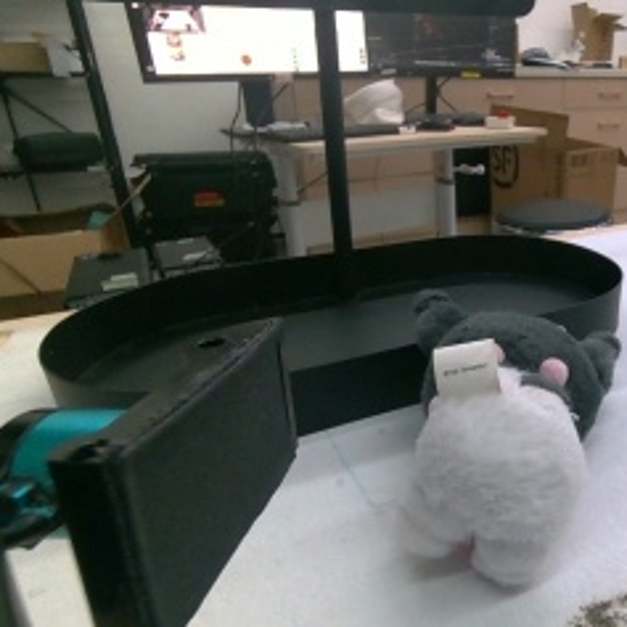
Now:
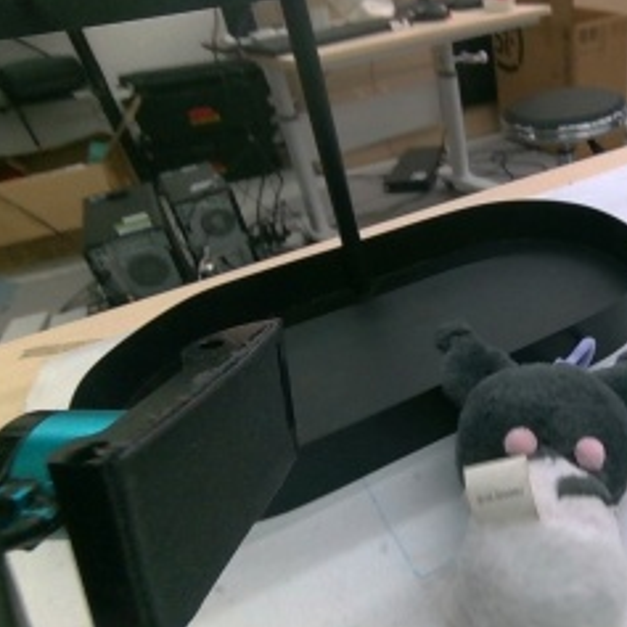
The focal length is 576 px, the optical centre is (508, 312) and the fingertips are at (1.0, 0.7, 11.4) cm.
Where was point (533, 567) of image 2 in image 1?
[491, 430]
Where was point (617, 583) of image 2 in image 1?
[572, 464]
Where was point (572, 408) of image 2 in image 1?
[540, 341]
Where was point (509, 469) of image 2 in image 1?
[476, 349]
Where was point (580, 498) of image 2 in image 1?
[542, 390]
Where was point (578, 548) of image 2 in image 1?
[536, 420]
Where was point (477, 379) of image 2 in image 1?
[451, 327]
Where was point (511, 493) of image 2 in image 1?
[477, 367]
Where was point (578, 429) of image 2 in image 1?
[544, 355]
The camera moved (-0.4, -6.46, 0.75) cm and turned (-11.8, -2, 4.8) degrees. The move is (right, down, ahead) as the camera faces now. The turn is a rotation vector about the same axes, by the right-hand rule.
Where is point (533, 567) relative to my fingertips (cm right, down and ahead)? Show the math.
In image 1: (491, 430)
Lens distortion: small
Without the rotation = (491, 430) rotated by (11.8, 2, -4.8) degrees = (516, 310)
Parallax in y = 310 − 567 = -257 px
Pixels from centre = 310 − 312 = -2 px
Depth = (focal length × move down − pixels from centre × move ahead) ÷ parallax = (576 × (-6.46) − (-2) × 0.75) ÷ (-257) = (-3720.96 − (-1.5)) ÷ (-257) = -3719.46 ÷ (-257) = 14.5 cm
Right of the camera = (x − centre x) × depth ÷ focal length = (533 − 508) × 14.5 ÷ 576 = 0.6 cm
Down from the camera = (y − centre y) × depth ÷ focal length = (567 − 312) × 14.5 ÷ 576 = 6.4 cm
From the fingertips = (right, down, depth) − fingertips = (0.6, 6.4, 14.5) − (1.0, 0.7, 11.4) = (-0.4, 5.7, 3.1) cm
Between the fingers? no
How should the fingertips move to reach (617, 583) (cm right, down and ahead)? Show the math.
In image 1: (572, 464)
Lens distortion: small
Without the rotation = (572, 464) rotated by (11.8, 2, -4.8) degrees = (597, 336)
Parallax in y = 336 − 583 = -247 px
Pixels from centre = 336 − 312 = 24 px
Depth = (focal length × move down − pixels from centre × move ahead) ÷ parallax = (576 × (-6.46) − 24 × 0.75) ÷ (-247) = (-3720.96 − 18) ÷ (-247) = -3738.96 ÷ (-247) = 15.1 cm
Right of the camera = (x − centre x) × depth ÷ focal length = (617 − 508) × 15.1 ÷ 576 = 2.9 cm
Down from the camera = (y − centre y) × depth ÷ focal length = (583 − 312) × 15.1 ÷ 576 = 7.1 cm
From the fingertips = (right, down, depth) − fingertips = (2.9, 7.1, 15.1) − (1.0, 0.7, 11.4) = (1.9, 6.4, 3.7) cm
Between the fingers? no
